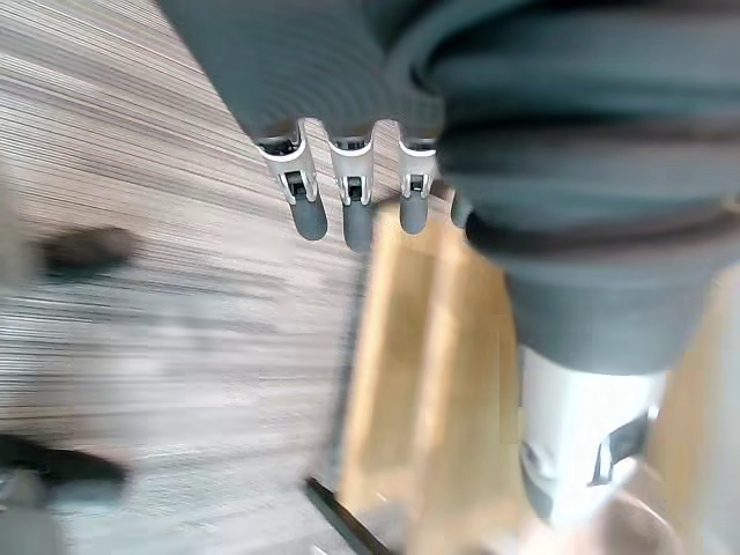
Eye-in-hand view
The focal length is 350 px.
How far is point (61, 471) from me, looking through this camera? (Unit: millimeters) Format: JSON
Answer: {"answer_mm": 439}
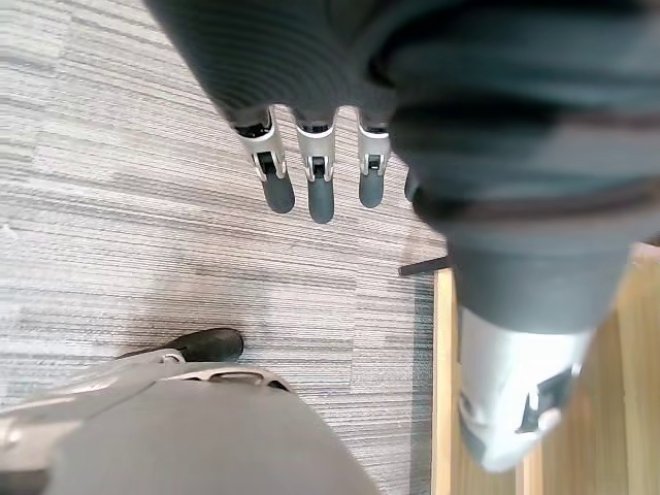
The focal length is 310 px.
How far is point (425, 302) from me, looking through this camera? (Unit: millimeters) Format: JSON
Answer: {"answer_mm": 680}
